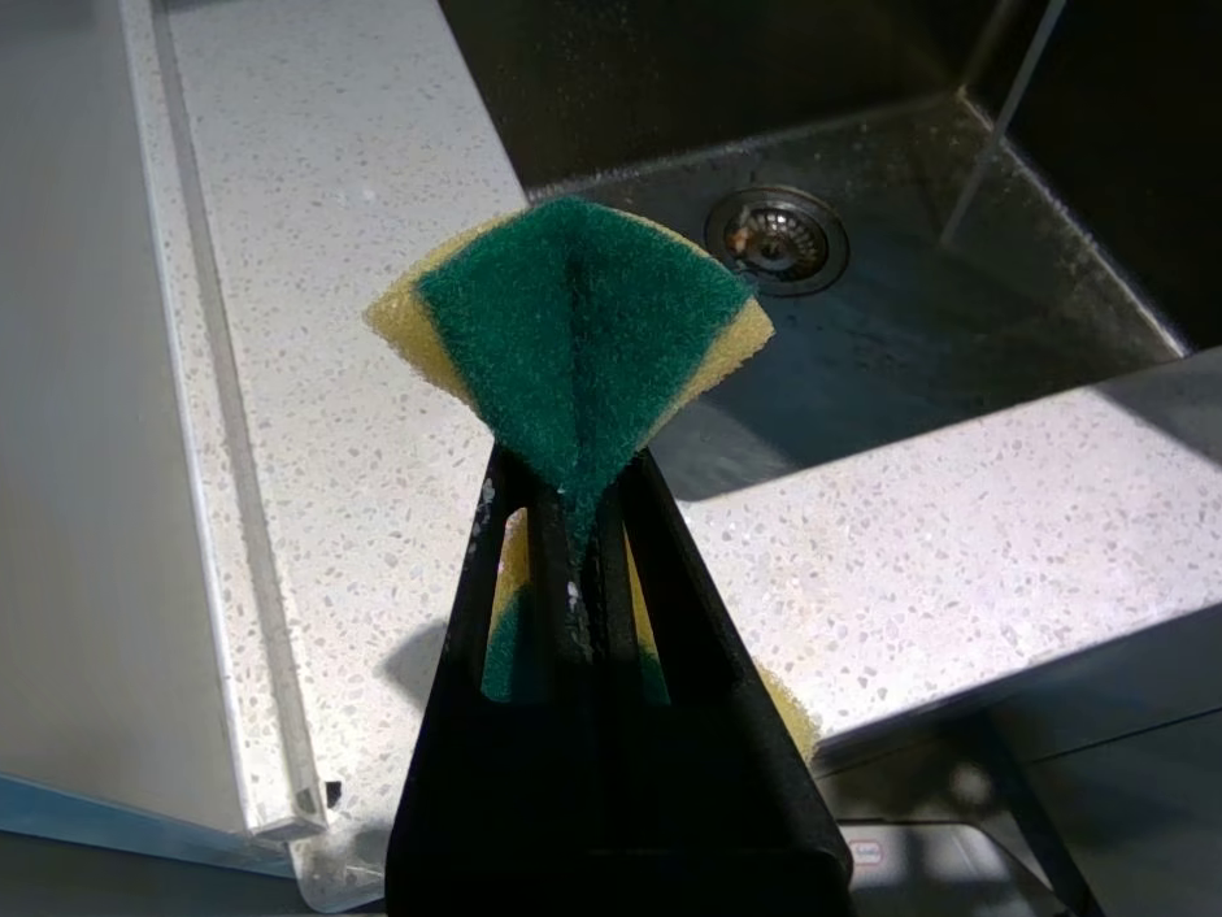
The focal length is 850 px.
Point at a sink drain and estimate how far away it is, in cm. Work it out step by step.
Pixel: (778, 242)
Edge pixels: (707, 241), (847, 241)
Apparent size = 847 - 707 = 140 px
True size ≈ 11.8 cm
Distance from the camera = focal length × true size / apparent size = 850 × 11.8 / 140 = 71.6 cm
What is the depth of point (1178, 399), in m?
0.359
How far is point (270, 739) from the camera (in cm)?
27.3
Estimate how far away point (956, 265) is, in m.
0.684
